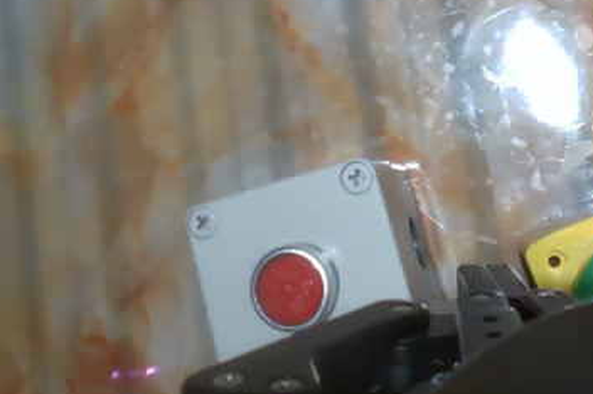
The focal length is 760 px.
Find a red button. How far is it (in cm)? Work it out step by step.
Pixel: (290, 287)
Edges: (264, 315), (316, 264)
Size in pixels = sqrt((316 - 264)^2 + (315 - 264)^2) = 73 px
Physical size: about 2.4 cm
Depth = focal length * physical size / size in pixels = 760 * 2.4 / 73 = 25.0 cm
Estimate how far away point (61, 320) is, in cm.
37.7
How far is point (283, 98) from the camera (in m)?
0.364
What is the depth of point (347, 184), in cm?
26.9
